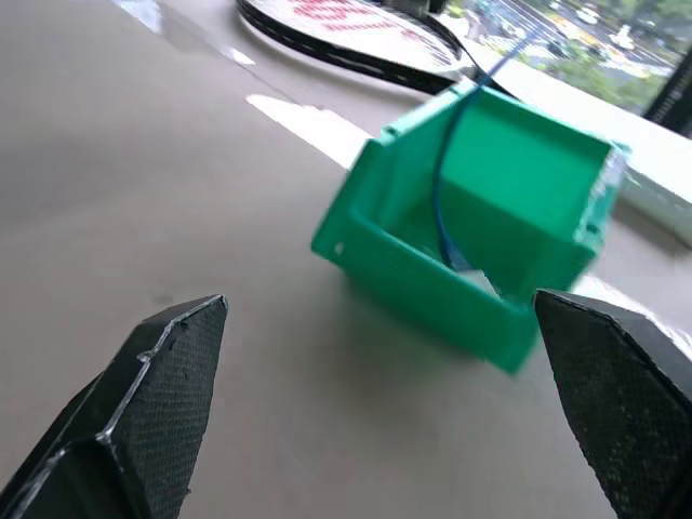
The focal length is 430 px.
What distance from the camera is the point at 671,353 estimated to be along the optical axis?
0.065 metres

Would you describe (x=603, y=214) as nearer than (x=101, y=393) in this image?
No

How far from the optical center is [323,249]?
226mm

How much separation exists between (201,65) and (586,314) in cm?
44.4

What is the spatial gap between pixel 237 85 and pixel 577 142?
29.9cm

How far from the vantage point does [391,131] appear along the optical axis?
0.228 meters

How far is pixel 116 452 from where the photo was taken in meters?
0.057

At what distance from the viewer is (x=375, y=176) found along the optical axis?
22.7 centimetres

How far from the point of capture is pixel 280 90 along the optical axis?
1.370 feet

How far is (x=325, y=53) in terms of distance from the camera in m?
0.461

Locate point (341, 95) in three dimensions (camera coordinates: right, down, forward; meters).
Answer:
(0.001, -0.169, 0.438)

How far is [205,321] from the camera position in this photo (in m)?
0.090

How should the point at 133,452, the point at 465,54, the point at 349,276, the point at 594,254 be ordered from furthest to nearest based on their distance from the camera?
the point at 465,54, the point at 349,276, the point at 594,254, the point at 133,452

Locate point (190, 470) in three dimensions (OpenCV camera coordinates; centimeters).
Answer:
(-2.8, 3.9, 7.9)

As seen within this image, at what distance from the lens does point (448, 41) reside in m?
0.588

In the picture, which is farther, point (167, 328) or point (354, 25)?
point (354, 25)

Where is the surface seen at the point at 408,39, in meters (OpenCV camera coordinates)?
(0.091, -0.297, 0.572)

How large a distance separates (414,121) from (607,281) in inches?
7.20

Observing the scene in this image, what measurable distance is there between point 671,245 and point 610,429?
0.364m

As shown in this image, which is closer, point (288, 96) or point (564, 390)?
point (564, 390)

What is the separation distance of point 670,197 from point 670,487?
1.274 ft

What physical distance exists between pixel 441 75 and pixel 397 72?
0.070 m

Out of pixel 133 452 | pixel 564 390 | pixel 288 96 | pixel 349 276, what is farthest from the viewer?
pixel 288 96
